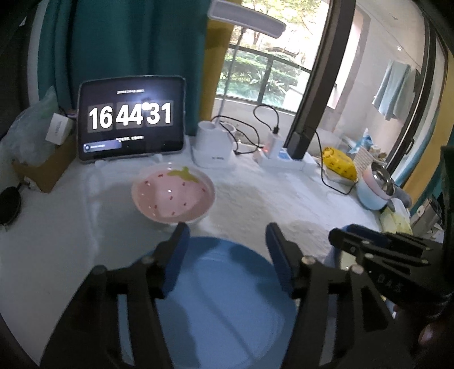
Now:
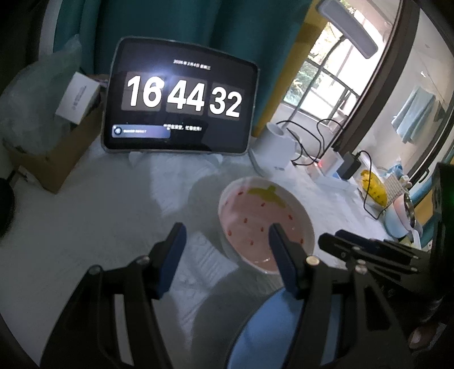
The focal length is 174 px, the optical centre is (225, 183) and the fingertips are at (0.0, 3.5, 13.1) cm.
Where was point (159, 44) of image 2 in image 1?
[106, 83]
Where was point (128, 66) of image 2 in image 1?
[88, 102]
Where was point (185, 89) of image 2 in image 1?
[128, 110]
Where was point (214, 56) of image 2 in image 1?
[145, 80]
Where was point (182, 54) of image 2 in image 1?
[122, 86]
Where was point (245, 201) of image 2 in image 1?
[168, 182]
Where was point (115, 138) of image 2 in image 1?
[85, 152]
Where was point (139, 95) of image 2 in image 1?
[97, 121]
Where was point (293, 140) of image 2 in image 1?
[224, 131]
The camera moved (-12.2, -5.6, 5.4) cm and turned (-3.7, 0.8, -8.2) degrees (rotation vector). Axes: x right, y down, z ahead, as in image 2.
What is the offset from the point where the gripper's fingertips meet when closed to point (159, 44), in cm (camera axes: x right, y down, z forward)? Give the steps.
In image 1: (106, 83)
Lens distortion: too large to triangulate
Depth ~ 18.2 cm
Right of the camera ~ -9.8 cm
Down from the camera ~ -20.4 cm
From the fingertips = (right, down, depth) - fingertips = (-9.8, -20.4, 18.2) - (0.0, 3.5, 13.1) = (-9.8, -23.9, 5.1) cm
Between the fingers? no
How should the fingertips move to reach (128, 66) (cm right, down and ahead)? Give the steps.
In image 1: (88, 102)
Lens distortion: too large to triangulate
Depth ~ 17.6 cm
Right of the camera ~ -13.7 cm
Down from the camera ~ -16.5 cm
From the fingertips = (right, down, depth) - fingertips = (-13.7, -16.5, 17.6) - (0.0, 3.5, 13.1) = (-13.7, -20.0, 4.5) cm
Between the fingers? no
